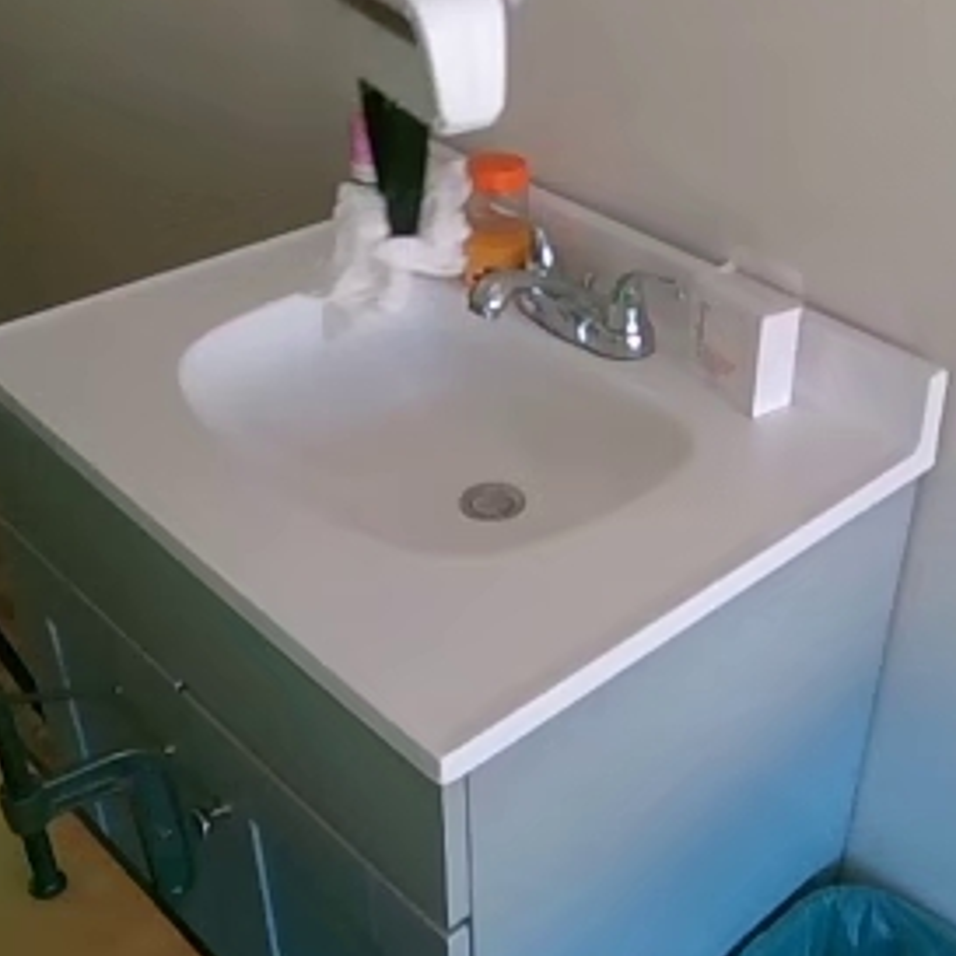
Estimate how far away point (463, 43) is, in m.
0.700
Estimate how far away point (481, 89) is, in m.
0.716
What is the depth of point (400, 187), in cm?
81.9
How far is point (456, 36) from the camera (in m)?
0.697
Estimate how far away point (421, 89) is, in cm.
72.3
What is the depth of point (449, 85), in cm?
70.6
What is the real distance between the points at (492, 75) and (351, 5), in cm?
11.4
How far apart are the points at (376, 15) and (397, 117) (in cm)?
6.0
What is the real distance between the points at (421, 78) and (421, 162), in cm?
10.0
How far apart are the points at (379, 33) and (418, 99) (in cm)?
5.1
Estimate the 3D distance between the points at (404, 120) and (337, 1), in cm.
7.7
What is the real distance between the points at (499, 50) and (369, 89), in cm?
12.1
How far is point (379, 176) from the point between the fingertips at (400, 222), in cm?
3.2
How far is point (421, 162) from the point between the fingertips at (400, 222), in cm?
4.6
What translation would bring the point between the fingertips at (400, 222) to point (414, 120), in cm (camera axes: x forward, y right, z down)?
-5.2, 1.6, -4.9
